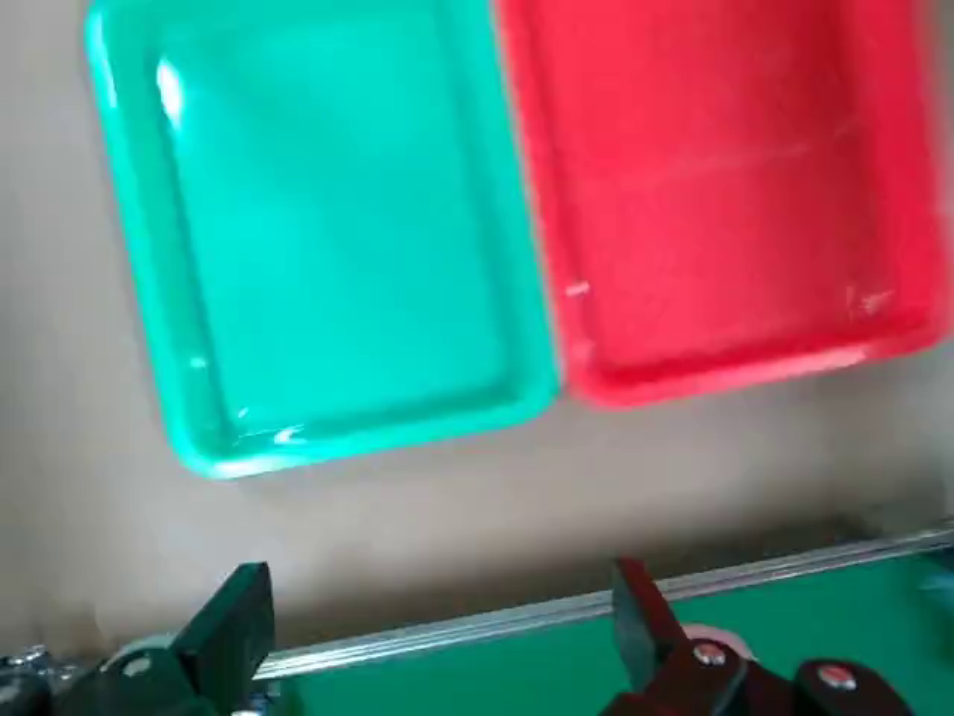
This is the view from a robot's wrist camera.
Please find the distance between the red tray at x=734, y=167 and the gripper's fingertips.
35.8 centimetres
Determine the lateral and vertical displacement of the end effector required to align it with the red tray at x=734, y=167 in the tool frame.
right: 18.4 centimetres and up: 15.9 centimetres
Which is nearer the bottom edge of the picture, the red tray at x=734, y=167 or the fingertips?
the fingertips
